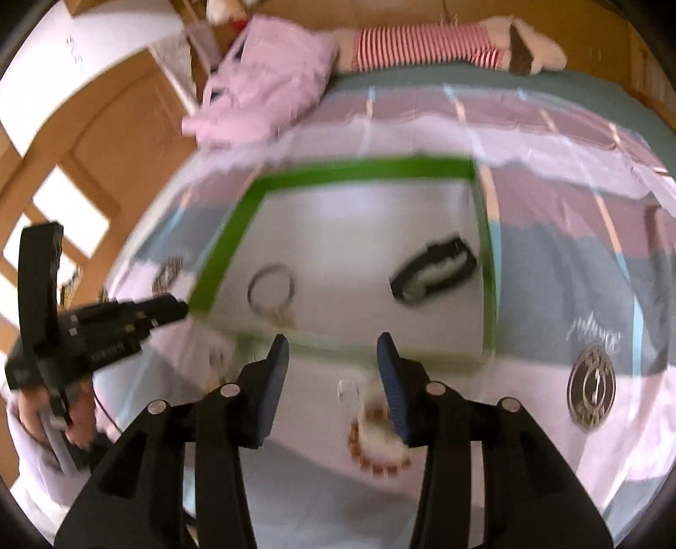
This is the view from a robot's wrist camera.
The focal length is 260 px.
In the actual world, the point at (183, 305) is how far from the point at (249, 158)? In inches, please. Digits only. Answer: 17.8
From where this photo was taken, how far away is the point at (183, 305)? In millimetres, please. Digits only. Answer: 197
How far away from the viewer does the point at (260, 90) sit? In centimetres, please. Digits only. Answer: 53.4
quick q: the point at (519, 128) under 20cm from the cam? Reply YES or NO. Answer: NO
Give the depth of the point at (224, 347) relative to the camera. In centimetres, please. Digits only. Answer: 27.9
